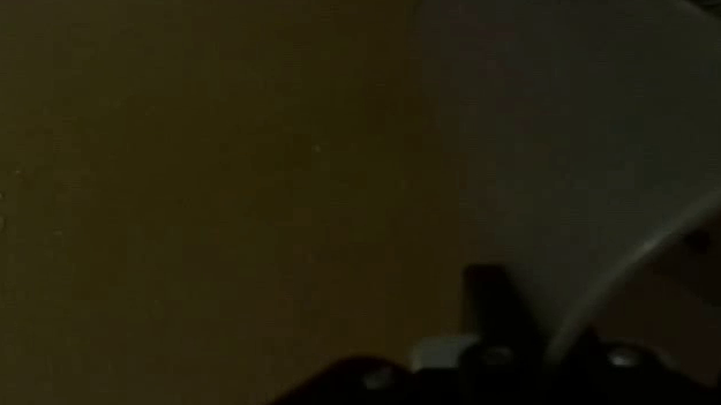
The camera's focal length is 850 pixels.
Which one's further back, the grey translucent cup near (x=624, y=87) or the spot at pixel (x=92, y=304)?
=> The spot at pixel (x=92, y=304).
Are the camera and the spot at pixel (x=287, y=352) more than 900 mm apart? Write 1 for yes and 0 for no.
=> 0
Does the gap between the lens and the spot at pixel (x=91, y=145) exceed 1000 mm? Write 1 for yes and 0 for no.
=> 0
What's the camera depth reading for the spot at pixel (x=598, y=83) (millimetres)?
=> 154 mm.
